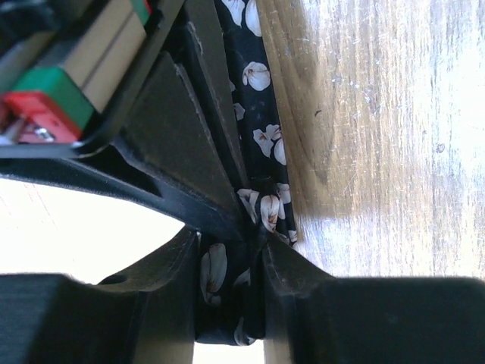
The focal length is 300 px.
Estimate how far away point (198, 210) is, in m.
0.10
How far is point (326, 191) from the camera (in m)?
0.14
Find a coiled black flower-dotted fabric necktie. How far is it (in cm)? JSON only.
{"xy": [229, 318], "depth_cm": 11.0}
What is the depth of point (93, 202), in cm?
20.0
